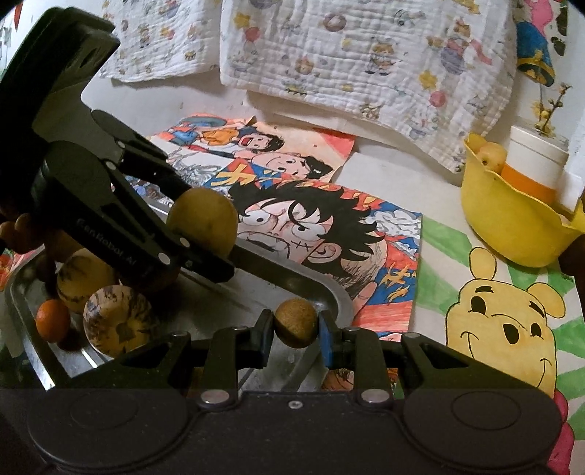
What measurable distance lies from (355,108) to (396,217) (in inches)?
7.68

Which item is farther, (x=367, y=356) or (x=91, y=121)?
(x=91, y=121)

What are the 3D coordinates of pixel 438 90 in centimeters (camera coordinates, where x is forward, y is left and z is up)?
(29.8, -20.1, 22.8)

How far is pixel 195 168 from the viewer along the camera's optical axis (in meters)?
0.359

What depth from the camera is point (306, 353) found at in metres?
0.172

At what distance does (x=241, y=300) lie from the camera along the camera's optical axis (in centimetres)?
20.7

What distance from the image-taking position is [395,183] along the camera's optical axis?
1.229 feet

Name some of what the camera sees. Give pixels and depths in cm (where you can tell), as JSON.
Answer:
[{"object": "metal tray", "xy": [321, 292], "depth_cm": 20.8}, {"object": "orange", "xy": [52, 320]}, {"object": "small round brown fruit", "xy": [295, 322], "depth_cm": 13.6}, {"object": "yellow bowl", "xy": [511, 227], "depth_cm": 22.7}]

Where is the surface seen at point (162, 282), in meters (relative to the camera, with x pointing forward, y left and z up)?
(0.120, 0.064, -0.015)

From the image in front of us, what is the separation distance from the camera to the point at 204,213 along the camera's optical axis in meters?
0.166

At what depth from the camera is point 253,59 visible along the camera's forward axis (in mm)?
358

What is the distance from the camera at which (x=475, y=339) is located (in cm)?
18.9

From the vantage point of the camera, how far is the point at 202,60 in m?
0.408

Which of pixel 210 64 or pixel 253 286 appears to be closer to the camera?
pixel 253 286

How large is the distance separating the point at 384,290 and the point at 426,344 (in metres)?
0.137

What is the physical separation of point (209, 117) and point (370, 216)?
1.380 feet

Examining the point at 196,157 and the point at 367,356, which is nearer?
the point at 367,356

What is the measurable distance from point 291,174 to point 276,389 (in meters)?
0.287
